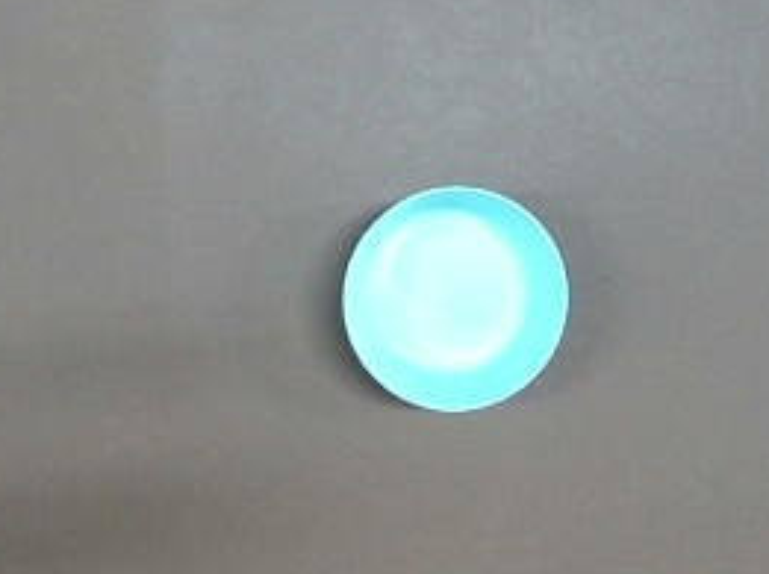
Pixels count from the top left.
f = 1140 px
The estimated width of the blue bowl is 12.3 centimeters.
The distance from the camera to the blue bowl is 64.6 centimeters.
